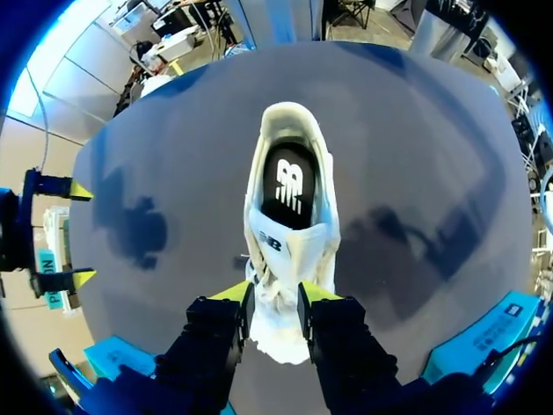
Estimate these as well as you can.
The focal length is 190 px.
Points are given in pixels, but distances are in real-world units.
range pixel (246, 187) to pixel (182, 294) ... 20.4 centimetres
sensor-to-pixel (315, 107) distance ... 25.4 centimetres
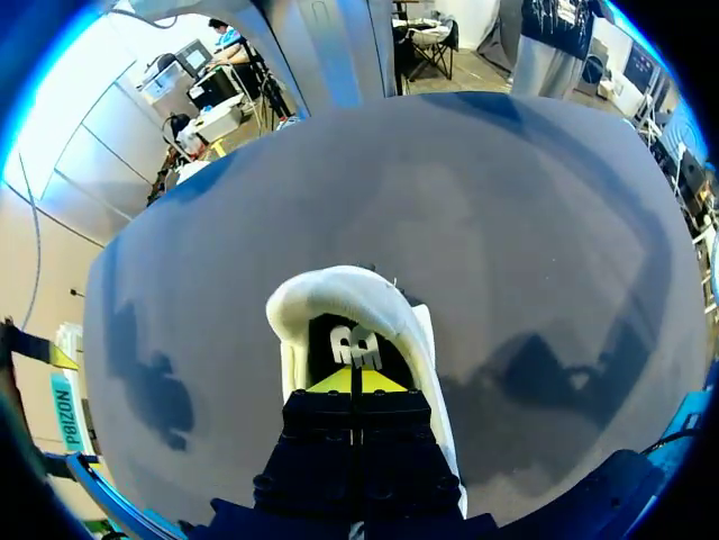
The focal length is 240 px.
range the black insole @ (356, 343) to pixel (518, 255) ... 17.4 centimetres
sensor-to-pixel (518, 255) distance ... 17.9 centimetres
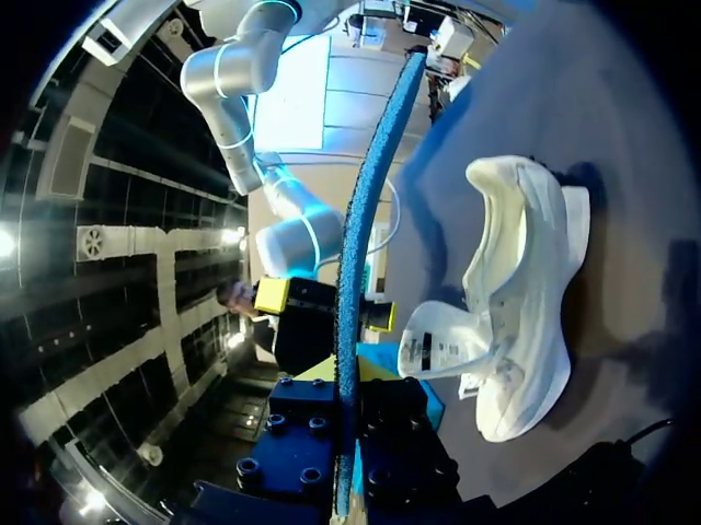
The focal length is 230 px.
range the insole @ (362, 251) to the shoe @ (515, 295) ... 13.0 centimetres
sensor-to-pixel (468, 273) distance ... 18.8 centimetres
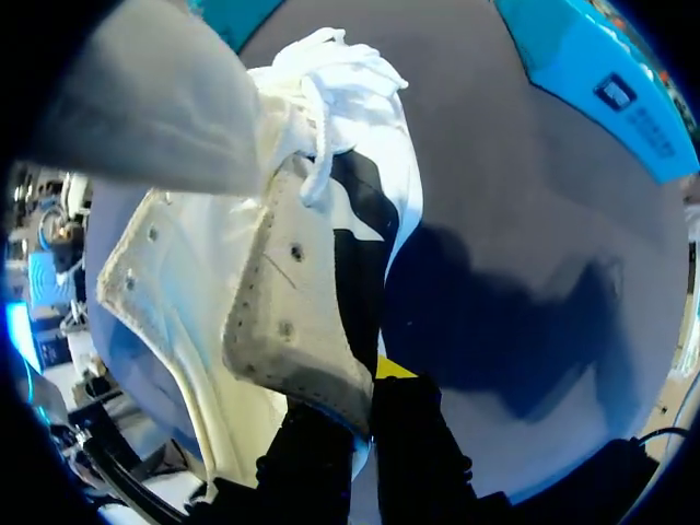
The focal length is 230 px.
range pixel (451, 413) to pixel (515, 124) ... 28.4 centimetres
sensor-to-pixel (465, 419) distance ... 16.9 centimetres
